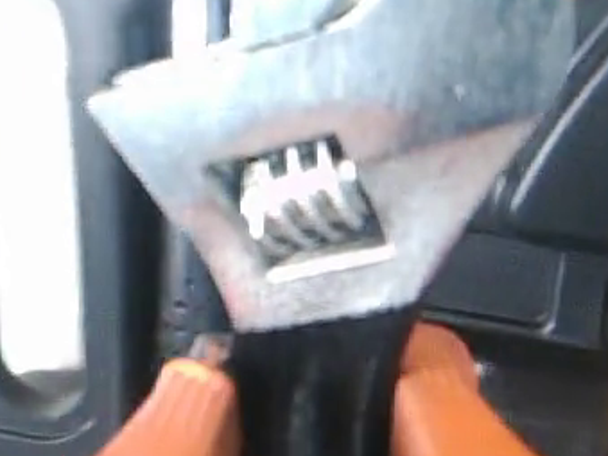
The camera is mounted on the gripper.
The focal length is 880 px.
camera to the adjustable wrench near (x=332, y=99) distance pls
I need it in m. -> 0.088 m
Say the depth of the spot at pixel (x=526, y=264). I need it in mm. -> 159 mm
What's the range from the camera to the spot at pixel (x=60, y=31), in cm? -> 16.3 cm
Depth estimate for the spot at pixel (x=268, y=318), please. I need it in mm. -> 101 mm
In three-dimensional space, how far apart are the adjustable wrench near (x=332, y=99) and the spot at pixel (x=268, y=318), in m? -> 0.027 m
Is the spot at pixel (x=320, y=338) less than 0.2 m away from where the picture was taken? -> Yes
